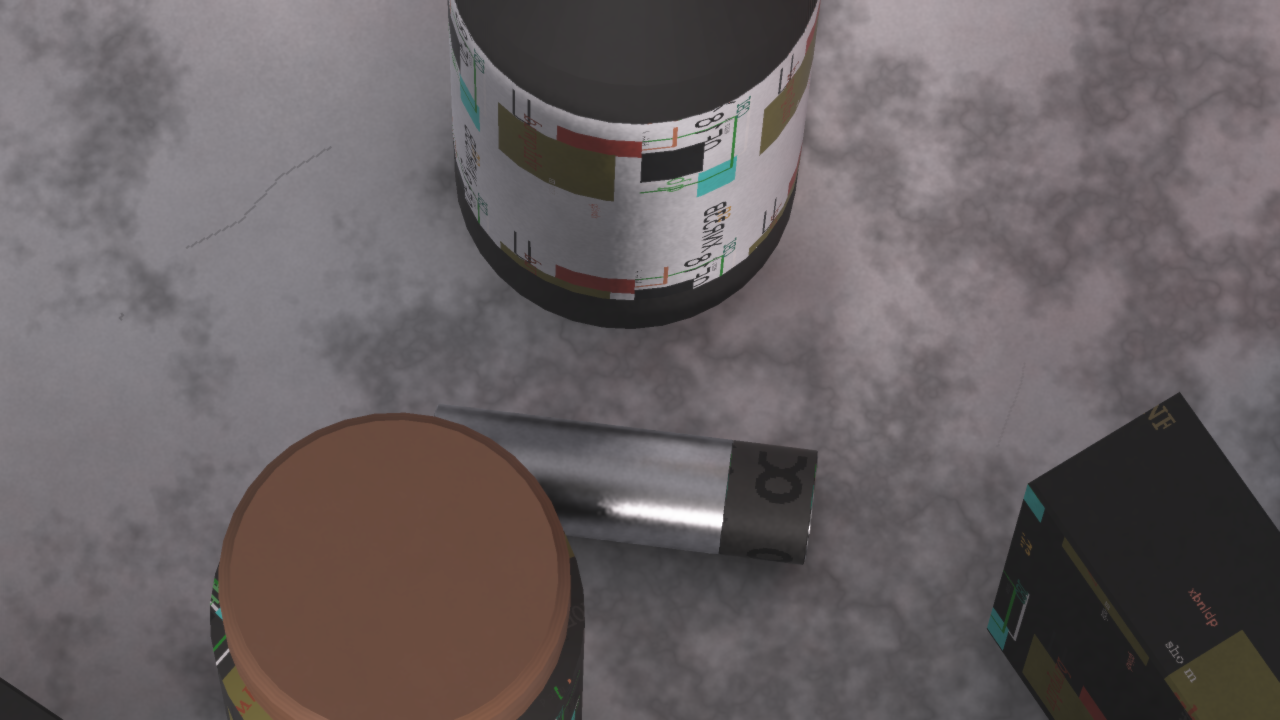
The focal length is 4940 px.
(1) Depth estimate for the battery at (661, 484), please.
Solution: Roughly 35 in
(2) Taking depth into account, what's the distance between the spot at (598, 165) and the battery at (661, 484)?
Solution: Roughly 3 in
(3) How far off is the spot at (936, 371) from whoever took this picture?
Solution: Roughly 36 in
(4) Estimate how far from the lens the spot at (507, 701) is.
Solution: Roughly 30 in
